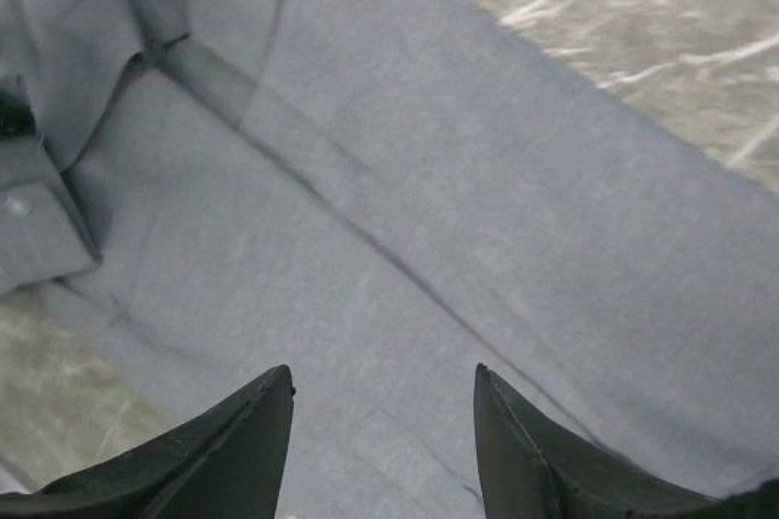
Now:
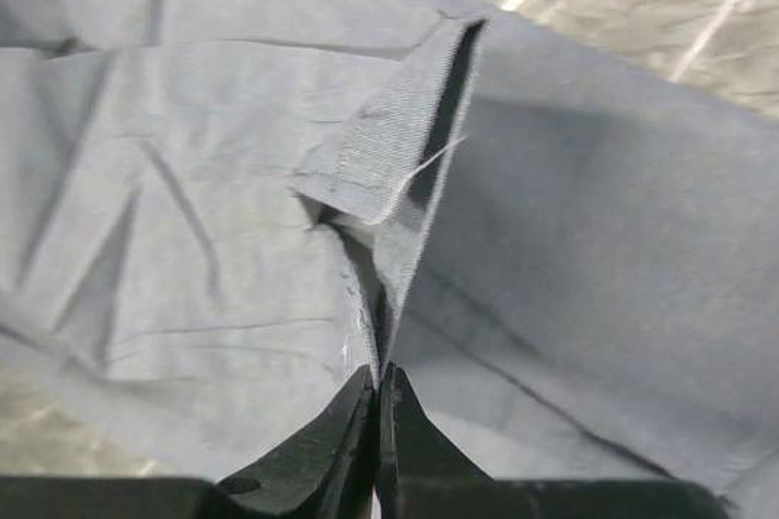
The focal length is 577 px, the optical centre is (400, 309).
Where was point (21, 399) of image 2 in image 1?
[58, 353]
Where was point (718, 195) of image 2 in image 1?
[744, 270]
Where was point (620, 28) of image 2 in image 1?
[686, 123]
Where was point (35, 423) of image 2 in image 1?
[67, 377]
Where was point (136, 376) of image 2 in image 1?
[184, 346]
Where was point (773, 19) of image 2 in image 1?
out of view
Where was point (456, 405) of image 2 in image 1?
hidden
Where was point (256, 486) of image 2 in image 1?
on the gripper
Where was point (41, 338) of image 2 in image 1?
[95, 297]
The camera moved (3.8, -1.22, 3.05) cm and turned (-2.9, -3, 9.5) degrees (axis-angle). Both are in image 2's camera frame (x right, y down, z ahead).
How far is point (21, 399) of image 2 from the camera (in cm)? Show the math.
In image 1: (58, 353)
Lens distortion: small
With the camera's turn undone = (58, 353) rotated by (2.9, 3, -9.5) degrees = (108, 375)
Shift in x = 108 - 21 = 87 px
Pixels from centre = 108 - 400 = -292 px
Depth = (focal length * move right - pixels from centre * move ahead) / shift = (577 * 3.8 - (-292) * 3.05) / 87 = (2192.6 - (-890.6)) / 87 = 3083.2 / 87 = 35.4 cm
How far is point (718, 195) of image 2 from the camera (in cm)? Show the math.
In image 1: (744, 270)
Lens distortion: small
With the camera's turn undone = (744, 270) rotated by (2.9, 3, -9.5) degrees = (775, 178)
Shift in x = 775 - 718 = 57 px
Pixels from centre = 775 - 400 = 375 px
Depth = (focal length * move right - pixels from centre * move ahead) / shift = (577 * 3.8 - 375 * 3.05) / 57 = (2192.6 - 1143.75) / 57 = 1048.85 / 57 = 18.4 cm
